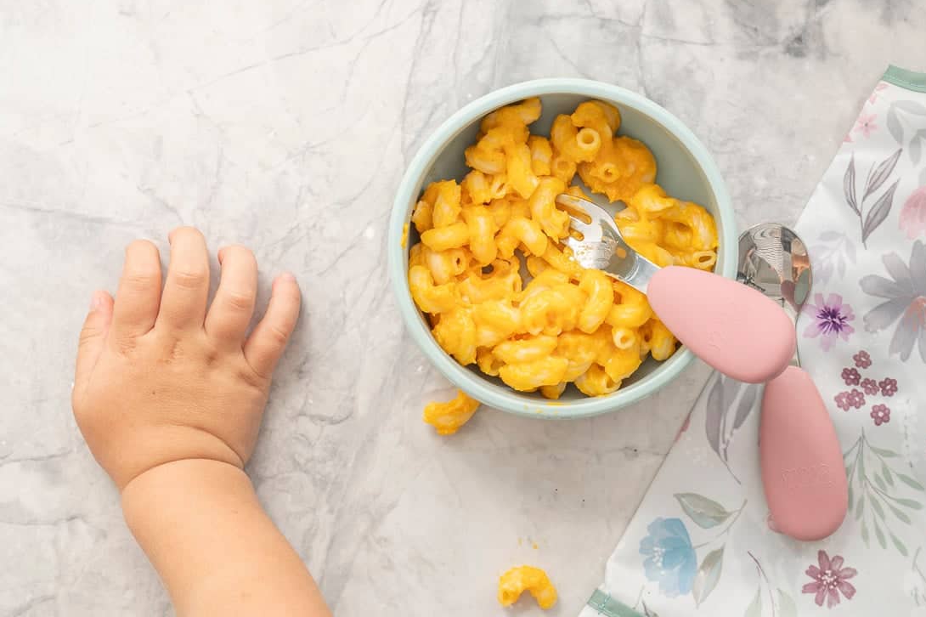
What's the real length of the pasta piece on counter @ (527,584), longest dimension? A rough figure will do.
Maybe 0.02 metres.

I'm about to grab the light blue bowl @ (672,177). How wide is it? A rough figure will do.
About 0.12 metres across.

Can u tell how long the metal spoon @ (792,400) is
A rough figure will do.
It measures roughly 0.11 metres.

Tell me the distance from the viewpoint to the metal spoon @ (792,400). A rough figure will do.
0.50 metres.

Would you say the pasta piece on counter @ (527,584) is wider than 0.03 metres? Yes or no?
No.

